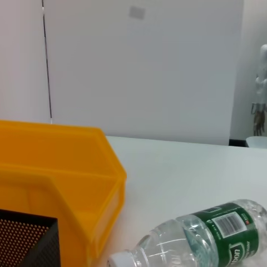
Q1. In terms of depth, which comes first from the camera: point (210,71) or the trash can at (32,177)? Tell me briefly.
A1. The nearer one is the trash can at (32,177).

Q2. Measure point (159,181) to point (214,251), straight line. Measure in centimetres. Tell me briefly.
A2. roughly 23 cm

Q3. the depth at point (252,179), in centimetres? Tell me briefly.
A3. 56 cm.

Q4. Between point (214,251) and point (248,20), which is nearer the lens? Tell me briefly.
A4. Closer: point (214,251)

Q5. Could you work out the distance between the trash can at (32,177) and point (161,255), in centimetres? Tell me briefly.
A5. Roughly 14 cm in a straight line.

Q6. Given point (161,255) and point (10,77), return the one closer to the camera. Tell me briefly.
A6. Should be point (161,255).

